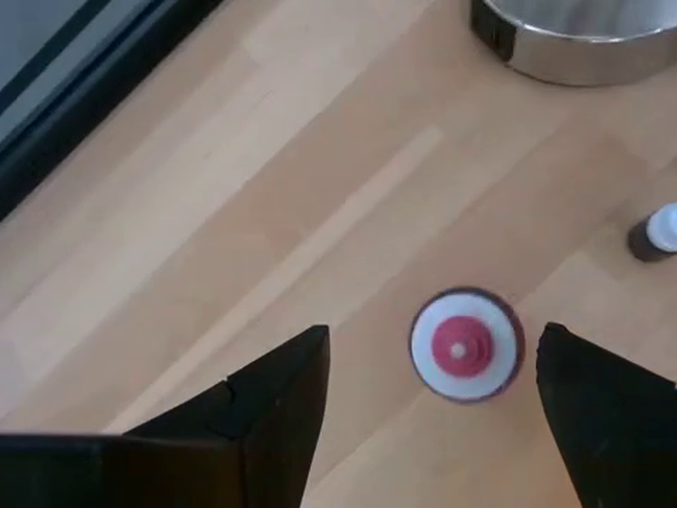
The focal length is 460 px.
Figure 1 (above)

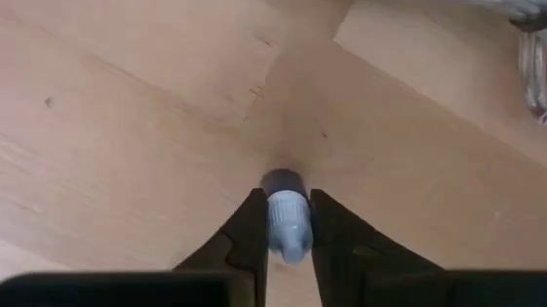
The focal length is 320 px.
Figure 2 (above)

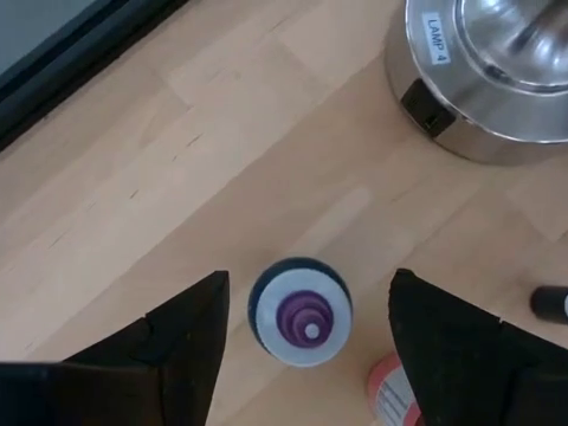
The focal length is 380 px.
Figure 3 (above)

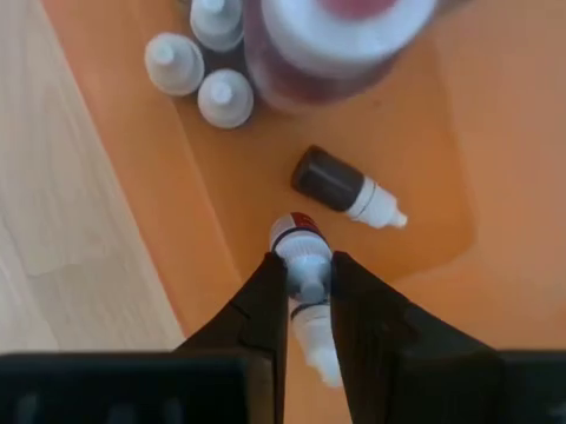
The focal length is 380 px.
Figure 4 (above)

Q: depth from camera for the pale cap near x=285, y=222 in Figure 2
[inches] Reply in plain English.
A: Relative to the camera, the pale cap near x=285, y=222 in Figure 2 sits at a depth of 3.7 inches.
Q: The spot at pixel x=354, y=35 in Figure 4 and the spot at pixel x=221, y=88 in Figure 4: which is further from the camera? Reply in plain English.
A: Of the spot at pixel x=354, y=35 in Figure 4 and the spot at pixel x=221, y=88 in Figure 4, the camera is farther from the spot at pixel x=221, y=88 in Figure 4.
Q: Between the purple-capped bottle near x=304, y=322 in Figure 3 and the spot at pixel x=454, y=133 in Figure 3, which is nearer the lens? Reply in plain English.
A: When the spot at pixel x=454, y=133 in Figure 3 and the purple-capped bottle near x=304, y=322 in Figure 3 are compared by distance to the camera, the closer is the purple-capped bottle near x=304, y=322 in Figure 3.
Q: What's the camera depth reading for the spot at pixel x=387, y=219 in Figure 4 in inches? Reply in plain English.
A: From the lens, the spot at pixel x=387, y=219 in Figure 4 is about 6.0 inches away.
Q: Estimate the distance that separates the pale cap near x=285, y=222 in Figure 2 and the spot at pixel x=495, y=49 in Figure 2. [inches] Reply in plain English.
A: The actual distance between the pale cap near x=285, y=222 in Figure 2 and the spot at pixel x=495, y=49 in Figure 2 is close to 4.0 inches.
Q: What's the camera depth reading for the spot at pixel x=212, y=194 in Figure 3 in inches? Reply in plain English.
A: Along the camera's viewing axis, the spot at pixel x=212, y=194 in Figure 3 is 8.2 inches out.
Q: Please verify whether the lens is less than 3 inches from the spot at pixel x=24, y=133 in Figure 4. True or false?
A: false
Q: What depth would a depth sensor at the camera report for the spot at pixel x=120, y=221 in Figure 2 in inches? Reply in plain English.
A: The camera is separated from the spot at pixel x=120, y=221 in Figure 2 by 5.3 inches.
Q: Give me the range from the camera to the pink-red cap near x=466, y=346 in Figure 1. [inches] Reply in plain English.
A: The pink-red cap near x=466, y=346 in Figure 1 sits 8.3 inches from the camera.
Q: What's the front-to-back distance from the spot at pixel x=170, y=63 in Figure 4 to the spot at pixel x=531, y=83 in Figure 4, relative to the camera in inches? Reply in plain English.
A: The front-to-back separation from the spot at pixel x=170, y=63 in Figure 4 back to the spot at pixel x=531, y=83 in Figure 4 is 2.3 inches.
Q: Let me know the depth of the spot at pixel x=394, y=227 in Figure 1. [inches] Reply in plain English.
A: Looking through the camera, the spot at pixel x=394, y=227 in Figure 1 is about 9.1 inches away.
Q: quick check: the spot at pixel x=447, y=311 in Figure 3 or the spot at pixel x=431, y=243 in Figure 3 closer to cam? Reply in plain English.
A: Weighing the spot at pixel x=447, y=311 in Figure 3 against the spot at pixel x=431, y=243 in Figure 3 for camera distance, the nearer is the spot at pixel x=447, y=311 in Figure 3.
